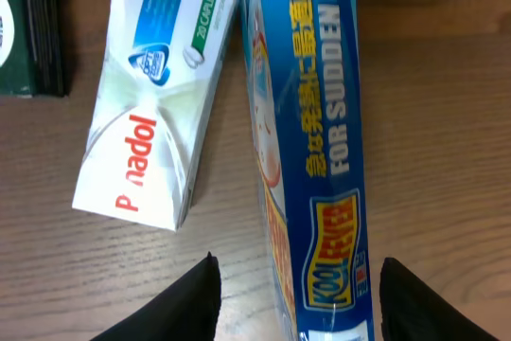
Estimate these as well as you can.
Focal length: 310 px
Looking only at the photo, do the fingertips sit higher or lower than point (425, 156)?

In the photo, the fingertips appear lower than point (425, 156).

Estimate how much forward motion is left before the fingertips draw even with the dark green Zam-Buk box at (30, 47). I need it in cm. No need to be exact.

It's 7 cm.

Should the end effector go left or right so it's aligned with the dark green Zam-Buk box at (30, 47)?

Left.

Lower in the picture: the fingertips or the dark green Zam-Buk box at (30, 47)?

The fingertips are lower in the picture.

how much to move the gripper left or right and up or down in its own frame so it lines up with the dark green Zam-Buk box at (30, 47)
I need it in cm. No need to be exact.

Shift 12 cm to the left and 6 cm up.

